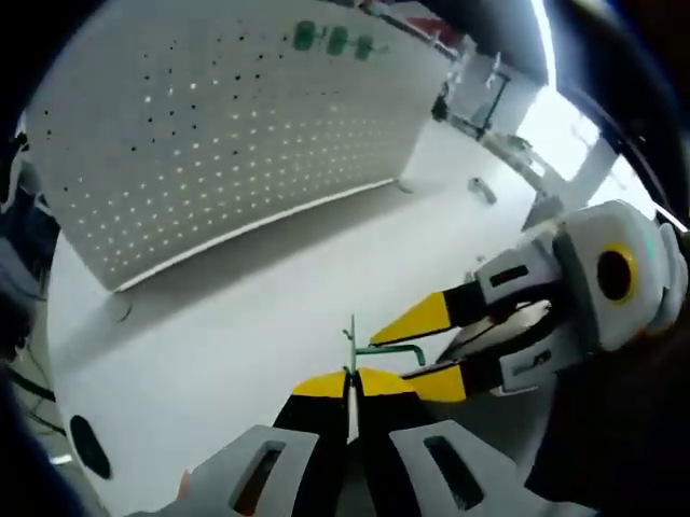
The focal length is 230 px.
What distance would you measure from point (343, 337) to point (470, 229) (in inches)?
18.25

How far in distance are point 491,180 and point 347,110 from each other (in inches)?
36.60

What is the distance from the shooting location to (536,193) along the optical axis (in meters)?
1.21

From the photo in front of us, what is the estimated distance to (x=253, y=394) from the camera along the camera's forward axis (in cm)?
22.6

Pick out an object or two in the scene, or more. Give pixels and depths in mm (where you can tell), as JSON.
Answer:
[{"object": "hook assembly", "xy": [372, 350]}, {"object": "white pegboard plate", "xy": [237, 119], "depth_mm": 213}, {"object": "white bench", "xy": [270, 291], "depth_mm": 315}]

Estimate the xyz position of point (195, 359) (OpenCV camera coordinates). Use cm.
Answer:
(-19.6, 12.3, 22.7)

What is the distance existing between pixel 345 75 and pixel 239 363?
0.42 metres

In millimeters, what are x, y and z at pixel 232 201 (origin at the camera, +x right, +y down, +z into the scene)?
(-175, -93, 306)

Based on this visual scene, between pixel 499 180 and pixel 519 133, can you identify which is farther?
pixel 519 133

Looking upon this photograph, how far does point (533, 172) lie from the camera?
208.1cm

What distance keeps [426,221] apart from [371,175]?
6.67 inches

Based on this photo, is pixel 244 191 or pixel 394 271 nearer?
pixel 244 191

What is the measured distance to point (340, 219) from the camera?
44.3cm

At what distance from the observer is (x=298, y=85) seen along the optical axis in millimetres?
226

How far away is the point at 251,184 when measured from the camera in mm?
308

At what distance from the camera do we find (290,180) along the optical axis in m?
0.36

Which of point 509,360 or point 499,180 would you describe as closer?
point 509,360

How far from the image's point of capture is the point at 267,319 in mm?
290
